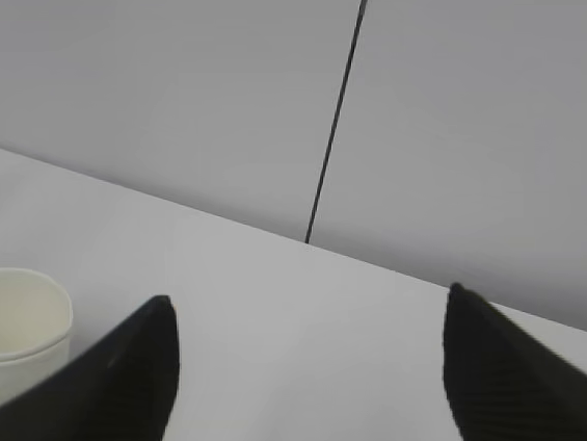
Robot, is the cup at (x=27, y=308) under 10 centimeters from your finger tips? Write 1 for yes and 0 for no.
0

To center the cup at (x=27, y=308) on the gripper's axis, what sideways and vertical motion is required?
left: 17.5 centimeters / down: 11.2 centimeters

